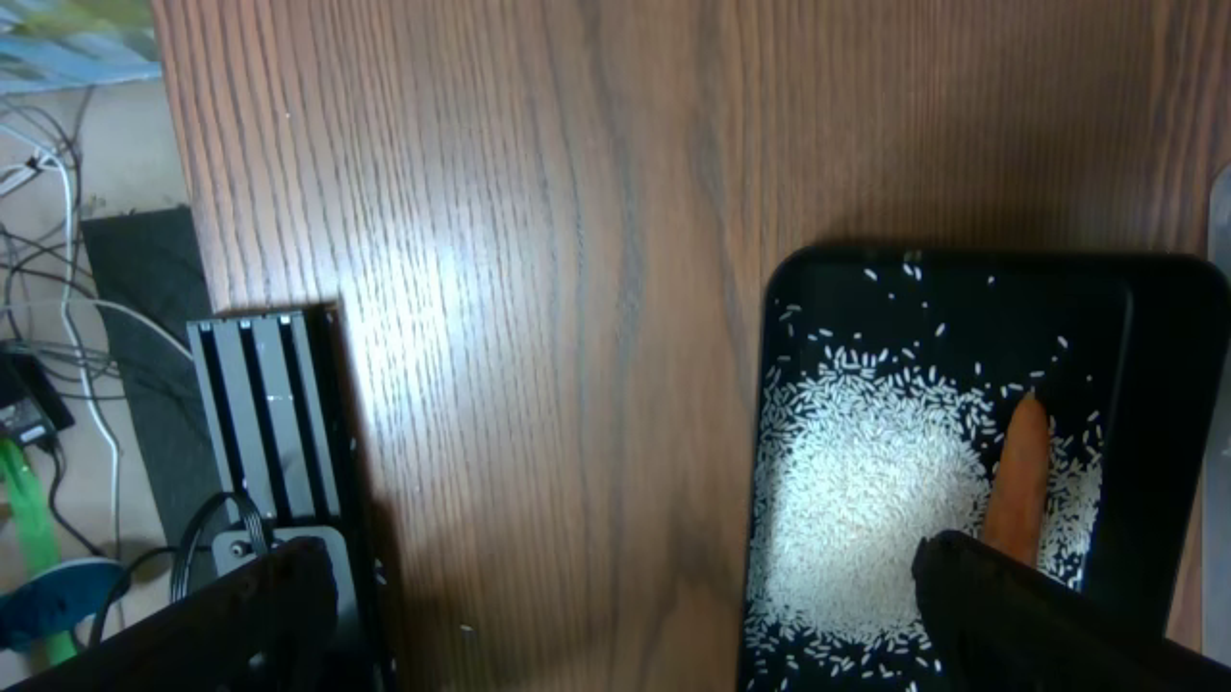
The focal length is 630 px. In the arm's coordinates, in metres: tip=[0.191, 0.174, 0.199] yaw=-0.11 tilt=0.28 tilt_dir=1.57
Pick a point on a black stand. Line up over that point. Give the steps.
Black stand: at (289, 443)
Spot straight below the gripper: (631, 338)
Error right in the image ≈ -0.168 m
Error up in the image ≈ -0.054 m
Image right, in the arm's axes = (cos(yaw), sin(yaw)) = (cos(-0.11), sin(-0.11)) = (0.994, -0.110)
Image up, in the arm's axes = (-sin(yaw), cos(yaw)) = (0.110, 0.994)
Move = error right × image right + error up × image up = -0.168 × (0.994, -0.110) + (-0.054) × (0.110, 0.994) = (-0.173, -0.035) m
Target = tip + move = (0.191, 0.174) + (-0.173, -0.035) = (0.018, 0.139) m
Distance to move = √((-0.173)² + (-0.035)²) = 0.177 m
Lined up to begin with (within 0.02 m)? 0.177 ≥ 0.02, so no
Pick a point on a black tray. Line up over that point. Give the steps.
Black tray: at (808, 289)
Spot straight below the gripper: (631, 338)
Error right in the image ≈ 0.083 m
Error up in the image ≈ 0.026 m
Image right, in the arm's axes = (cos(yaw), sin(yaw)) = (cos(-0.11), sin(-0.11)) = (0.994, -0.110)
Image up, in the arm's axes = (-sin(yaw), cos(yaw)) = (0.110, 0.994)
Move = error right × image right + error up × image up = 0.083 × (0.994, -0.110) + 0.026 × (0.110, 0.994) = (0.085, 0.017) m
Target = tip + move = (0.191, 0.174) + (0.085, 0.017) = (0.276, 0.191) m
Distance to move = √(0.085² + 0.017²) = 0.087 m
Lined up to begin with (within 0.02 m)? 0.087 ≥ 0.02, so no
